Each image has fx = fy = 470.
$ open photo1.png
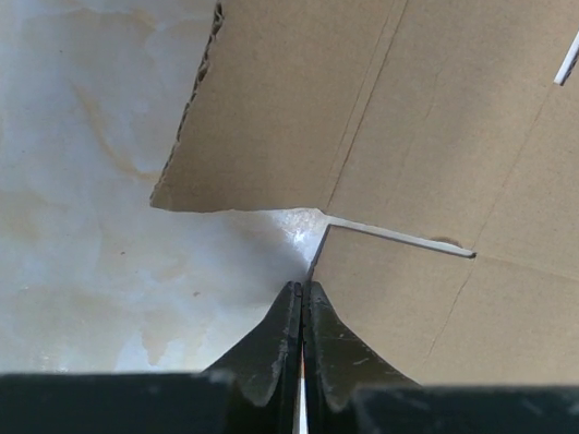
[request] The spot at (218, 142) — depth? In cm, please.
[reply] About 12.6 cm
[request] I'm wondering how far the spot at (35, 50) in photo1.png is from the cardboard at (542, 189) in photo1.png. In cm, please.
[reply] About 15.8 cm
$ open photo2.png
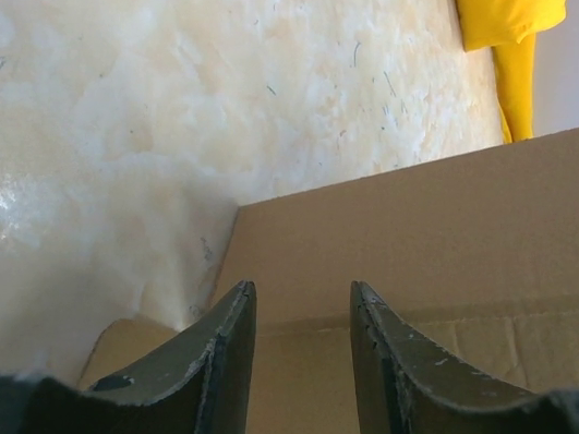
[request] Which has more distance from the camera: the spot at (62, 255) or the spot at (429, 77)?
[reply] The spot at (429, 77)
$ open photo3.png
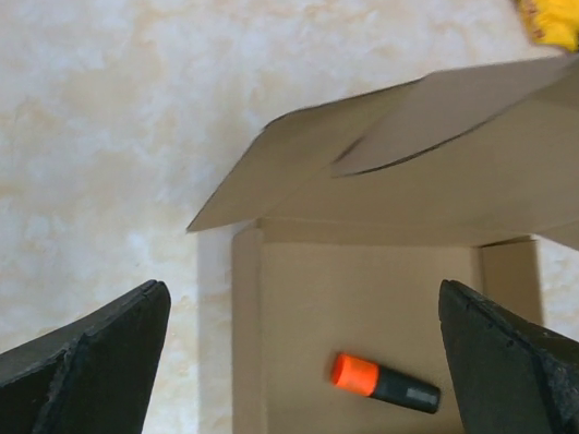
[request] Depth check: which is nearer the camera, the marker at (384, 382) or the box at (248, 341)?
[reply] The box
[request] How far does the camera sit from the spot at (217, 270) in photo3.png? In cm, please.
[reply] About 36.2 cm
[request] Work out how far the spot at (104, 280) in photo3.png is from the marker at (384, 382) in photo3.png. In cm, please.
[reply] About 23.0 cm
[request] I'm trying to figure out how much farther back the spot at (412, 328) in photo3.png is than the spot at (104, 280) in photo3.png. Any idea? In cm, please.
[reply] About 8.7 cm
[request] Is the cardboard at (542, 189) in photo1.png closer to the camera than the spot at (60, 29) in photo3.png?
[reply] Yes
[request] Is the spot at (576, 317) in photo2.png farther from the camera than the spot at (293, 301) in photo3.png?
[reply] No
